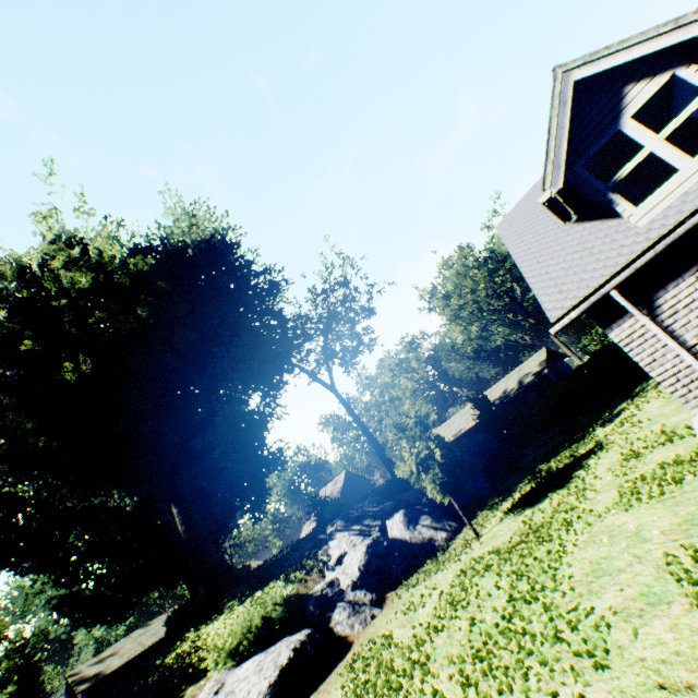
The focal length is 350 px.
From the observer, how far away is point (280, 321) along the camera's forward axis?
28.9 metres

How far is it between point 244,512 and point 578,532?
215 ft

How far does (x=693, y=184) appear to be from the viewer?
5.89m

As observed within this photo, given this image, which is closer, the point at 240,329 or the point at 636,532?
the point at 636,532

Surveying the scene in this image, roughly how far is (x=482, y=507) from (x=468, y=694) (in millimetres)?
11301

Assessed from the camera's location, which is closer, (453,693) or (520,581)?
(453,693)

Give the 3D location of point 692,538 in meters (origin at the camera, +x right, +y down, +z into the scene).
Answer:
(4.57, 2.52, 4.65)

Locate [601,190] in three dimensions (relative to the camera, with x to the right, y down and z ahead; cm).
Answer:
(485, -305, 670)

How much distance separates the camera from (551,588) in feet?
19.1

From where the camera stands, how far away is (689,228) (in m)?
5.54

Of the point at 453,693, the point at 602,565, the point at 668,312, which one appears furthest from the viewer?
the point at 668,312

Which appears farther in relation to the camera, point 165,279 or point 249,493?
point 249,493

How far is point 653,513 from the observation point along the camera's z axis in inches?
232

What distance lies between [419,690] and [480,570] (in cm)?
364

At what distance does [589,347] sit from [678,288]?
7841cm

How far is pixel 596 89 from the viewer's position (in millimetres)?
6617

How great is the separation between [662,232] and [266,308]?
2311 cm

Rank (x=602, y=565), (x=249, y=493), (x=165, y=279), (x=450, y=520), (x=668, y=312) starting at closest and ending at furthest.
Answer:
(x=602, y=565)
(x=668, y=312)
(x=450, y=520)
(x=165, y=279)
(x=249, y=493)

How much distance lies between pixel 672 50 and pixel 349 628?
596 inches

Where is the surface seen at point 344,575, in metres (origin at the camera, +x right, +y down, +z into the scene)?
(-0.17, 8.02, 12.37)

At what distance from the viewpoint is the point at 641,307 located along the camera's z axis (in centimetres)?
632

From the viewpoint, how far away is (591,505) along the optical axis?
26.2ft

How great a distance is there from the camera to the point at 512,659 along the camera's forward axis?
4898mm
